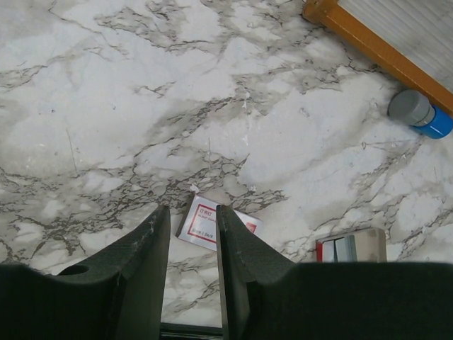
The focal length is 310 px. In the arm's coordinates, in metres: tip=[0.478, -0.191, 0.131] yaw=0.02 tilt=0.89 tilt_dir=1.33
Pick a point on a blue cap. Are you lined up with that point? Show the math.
Blue cap: pixel (437, 129)
Spot straight below the gripper: (157, 193)
Error right in the picture ≈ 0.282 m
Error up in the picture ≈ 0.060 m
Picture right, in the arm's axes = (cos(yaw), sin(yaw)) = (cos(0.02), sin(0.02)) = (1.000, 0.020)
Picture up, in the arm's axes = (-sin(yaw), cos(yaw)) = (-0.020, 1.000)
Move = error right × picture right + error up × picture up = 0.282 × (1.000, 0.020) + 0.060 × (-0.020, 1.000) = (0.281, 0.066) m
New position = tip + move = (0.478, -0.191) + (0.281, 0.066) = (0.759, -0.125) m
Distance to move = √(0.281² + 0.066²) = 0.289 m
Lined up (within 0.02 m)? 0.289 ≥ 0.02, so no
